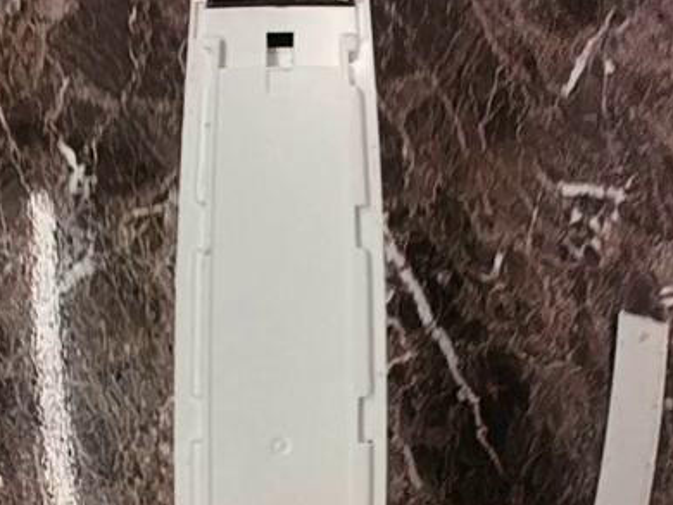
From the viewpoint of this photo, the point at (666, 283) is 25.7 cm away.
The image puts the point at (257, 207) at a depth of 8.1 cm.
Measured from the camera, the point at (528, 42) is 28.8 cm away.
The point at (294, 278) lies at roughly 8.0 cm from the camera.
